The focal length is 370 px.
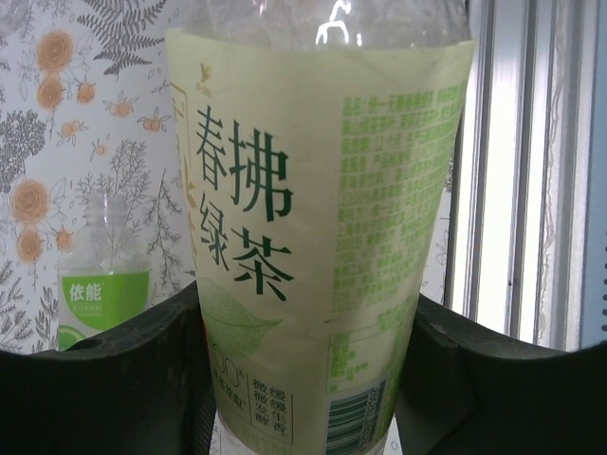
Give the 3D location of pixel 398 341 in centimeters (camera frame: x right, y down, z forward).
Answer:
(2.0, 2.3, 7.6)

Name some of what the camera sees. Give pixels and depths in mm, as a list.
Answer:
- pale-labelled bottle (322, 218): 58 mm

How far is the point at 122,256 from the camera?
1.081 feet

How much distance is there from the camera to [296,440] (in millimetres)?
85

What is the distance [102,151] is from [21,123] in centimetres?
9.7

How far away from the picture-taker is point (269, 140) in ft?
0.184

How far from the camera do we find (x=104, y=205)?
33.6 cm

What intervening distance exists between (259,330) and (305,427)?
28 millimetres

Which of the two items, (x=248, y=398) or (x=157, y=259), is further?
(x=157, y=259)

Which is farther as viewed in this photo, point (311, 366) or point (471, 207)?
point (471, 207)

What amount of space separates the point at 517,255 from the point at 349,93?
0.899 feet

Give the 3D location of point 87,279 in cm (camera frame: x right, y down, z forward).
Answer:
(-15.7, 3.8, 27.2)

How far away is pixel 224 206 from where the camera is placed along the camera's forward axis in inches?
2.60

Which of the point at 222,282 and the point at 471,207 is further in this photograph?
the point at 471,207

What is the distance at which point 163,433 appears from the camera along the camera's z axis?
57 millimetres

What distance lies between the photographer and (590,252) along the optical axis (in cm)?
26.3

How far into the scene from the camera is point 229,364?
8.6 cm

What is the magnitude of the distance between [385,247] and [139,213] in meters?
0.310
